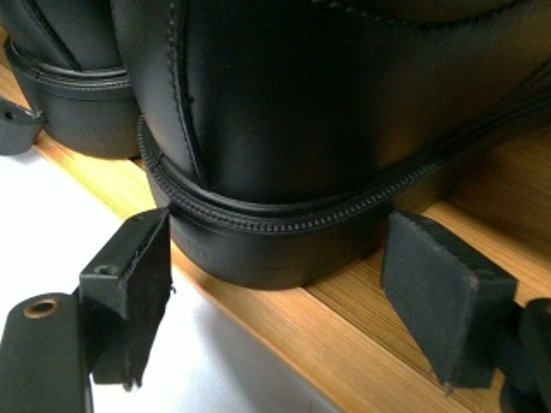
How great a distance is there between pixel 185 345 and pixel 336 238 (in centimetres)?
6.1

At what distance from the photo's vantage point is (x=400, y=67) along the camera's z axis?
0.225ft

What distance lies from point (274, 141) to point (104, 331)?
1.92 inches

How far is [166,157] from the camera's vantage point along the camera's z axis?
84mm

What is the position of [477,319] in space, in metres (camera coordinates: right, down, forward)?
(0.035, 0.020, 0.068)

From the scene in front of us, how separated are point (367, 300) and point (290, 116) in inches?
2.72

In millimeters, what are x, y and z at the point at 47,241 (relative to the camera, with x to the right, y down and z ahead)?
(-84, 13, 130)

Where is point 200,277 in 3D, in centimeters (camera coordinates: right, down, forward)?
(-2.4, 2.3, 11.8)

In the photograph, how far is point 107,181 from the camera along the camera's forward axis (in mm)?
137

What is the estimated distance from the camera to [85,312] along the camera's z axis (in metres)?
0.064

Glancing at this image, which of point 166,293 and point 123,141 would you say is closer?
point 166,293

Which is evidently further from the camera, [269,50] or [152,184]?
[152,184]

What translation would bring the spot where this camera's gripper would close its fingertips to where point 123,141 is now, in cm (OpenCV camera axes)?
(-5.5, -3.1, 2.3)

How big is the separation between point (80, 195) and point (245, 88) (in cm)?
10.4

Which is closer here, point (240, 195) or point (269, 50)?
point (269, 50)

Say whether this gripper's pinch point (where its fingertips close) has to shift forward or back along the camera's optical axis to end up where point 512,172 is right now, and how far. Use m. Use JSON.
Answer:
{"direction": "forward", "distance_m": 0.029}

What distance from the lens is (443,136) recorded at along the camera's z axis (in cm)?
9.9

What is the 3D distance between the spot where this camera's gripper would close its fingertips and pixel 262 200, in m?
0.035

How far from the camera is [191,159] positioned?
0.085 metres

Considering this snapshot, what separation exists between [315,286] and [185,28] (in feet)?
0.277

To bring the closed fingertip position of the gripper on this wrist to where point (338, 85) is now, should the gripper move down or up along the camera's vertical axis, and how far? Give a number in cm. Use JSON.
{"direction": "up", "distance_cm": 2.8}

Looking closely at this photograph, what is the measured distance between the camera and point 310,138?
7.7 centimetres

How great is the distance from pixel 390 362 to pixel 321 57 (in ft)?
0.267

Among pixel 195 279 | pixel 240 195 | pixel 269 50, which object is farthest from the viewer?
pixel 195 279

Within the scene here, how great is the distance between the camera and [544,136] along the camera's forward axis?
0.151 metres

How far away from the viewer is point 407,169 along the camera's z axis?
0.092 meters

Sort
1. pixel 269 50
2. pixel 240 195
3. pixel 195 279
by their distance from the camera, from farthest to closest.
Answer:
pixel 195 279, pixel 240 195, pixel 269 50
